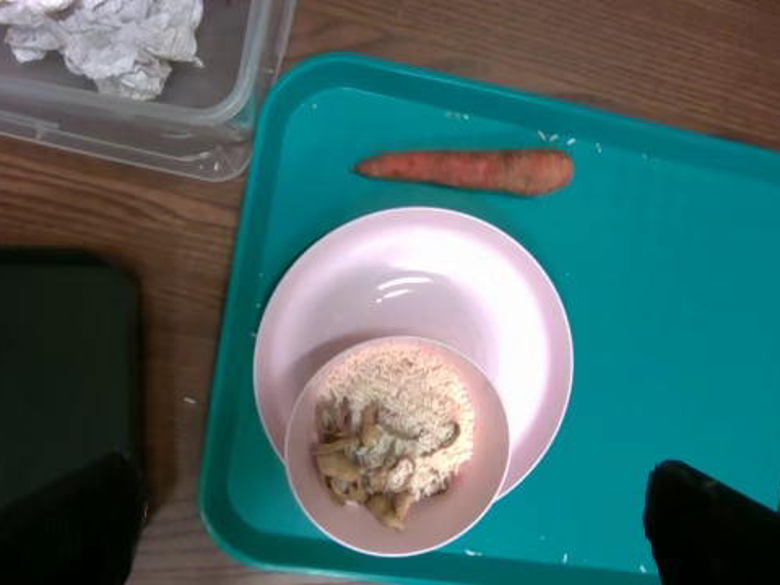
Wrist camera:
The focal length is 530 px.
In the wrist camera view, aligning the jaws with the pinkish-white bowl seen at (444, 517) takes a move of 0.028 m right and 0.176 m down.
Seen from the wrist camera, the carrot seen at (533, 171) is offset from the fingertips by 0.077 m right.
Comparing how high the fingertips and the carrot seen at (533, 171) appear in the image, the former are lower.
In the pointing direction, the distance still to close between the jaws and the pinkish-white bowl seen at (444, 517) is 0.144 m.
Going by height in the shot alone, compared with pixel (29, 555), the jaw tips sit higher.
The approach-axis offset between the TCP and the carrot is 0.226 m.
